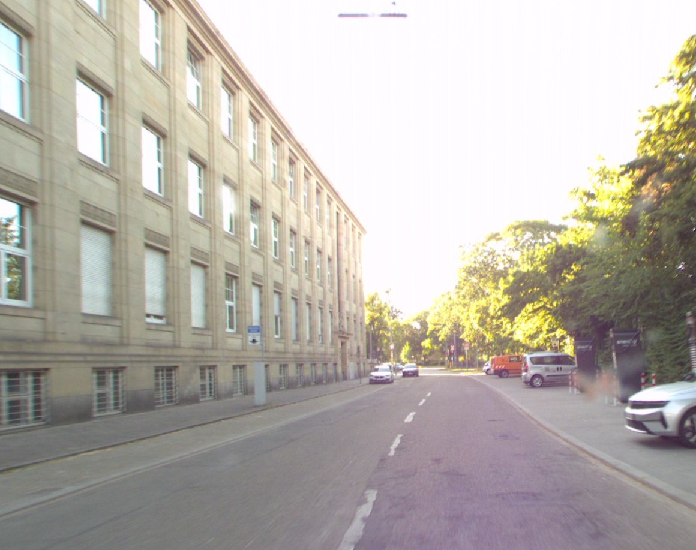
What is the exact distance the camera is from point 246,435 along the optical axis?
14227mm

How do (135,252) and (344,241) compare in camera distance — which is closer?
(135,252)

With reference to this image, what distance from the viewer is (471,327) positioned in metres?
71.7

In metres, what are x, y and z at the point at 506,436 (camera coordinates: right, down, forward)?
(3.33, 3.32, 11.51)

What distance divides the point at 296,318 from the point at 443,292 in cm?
3989

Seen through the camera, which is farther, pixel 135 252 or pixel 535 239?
pixel 535 239

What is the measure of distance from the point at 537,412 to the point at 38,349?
13.2 meters

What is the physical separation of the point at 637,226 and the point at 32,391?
21934mm

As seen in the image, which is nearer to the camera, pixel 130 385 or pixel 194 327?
pixel 130 385

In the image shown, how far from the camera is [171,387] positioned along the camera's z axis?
22.1m

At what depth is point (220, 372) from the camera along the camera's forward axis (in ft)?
85.4

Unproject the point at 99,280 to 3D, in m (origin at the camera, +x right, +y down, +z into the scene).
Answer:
(-7.18, 0.30, 19.36)

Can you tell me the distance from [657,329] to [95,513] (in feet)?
68.4

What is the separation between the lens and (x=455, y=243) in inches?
2732

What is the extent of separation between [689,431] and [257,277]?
25.9m

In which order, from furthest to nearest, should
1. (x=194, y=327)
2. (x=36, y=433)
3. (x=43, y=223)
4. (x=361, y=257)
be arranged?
1. (x=361, y=257)
2. (x=194, y=327)
3. (x=43, y=223)
4. (x=36, y=433)

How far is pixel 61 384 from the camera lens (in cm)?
1657

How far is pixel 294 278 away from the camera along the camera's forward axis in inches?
1520

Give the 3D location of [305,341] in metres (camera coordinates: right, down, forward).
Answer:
(-2.51, 4.43, 39.35)

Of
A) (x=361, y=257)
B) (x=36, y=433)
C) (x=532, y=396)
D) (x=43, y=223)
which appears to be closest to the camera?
(x=36, y=433)

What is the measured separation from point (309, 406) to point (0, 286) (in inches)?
442

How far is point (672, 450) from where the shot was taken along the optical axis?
8.18 meters

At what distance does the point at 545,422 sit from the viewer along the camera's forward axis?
13.5 m
